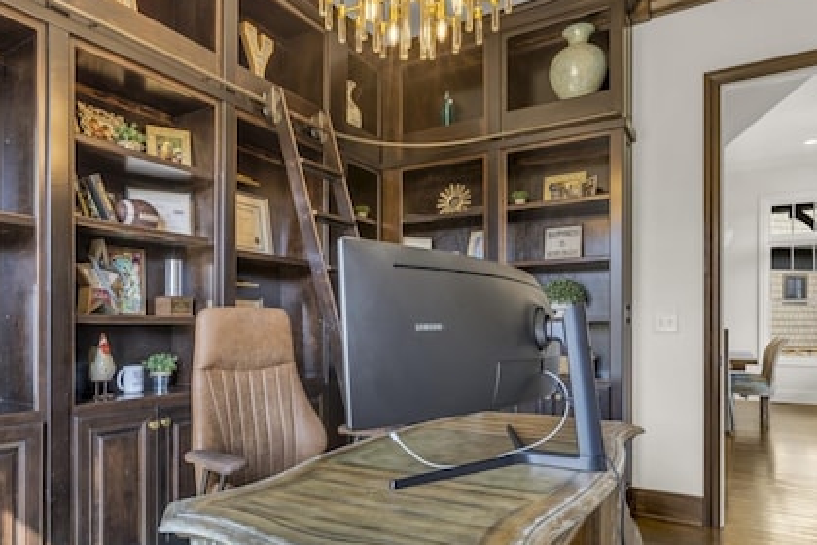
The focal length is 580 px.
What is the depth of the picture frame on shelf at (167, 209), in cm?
278.1
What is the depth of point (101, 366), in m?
2.383
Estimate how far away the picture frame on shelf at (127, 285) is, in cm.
264.8
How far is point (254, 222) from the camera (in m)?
3.176
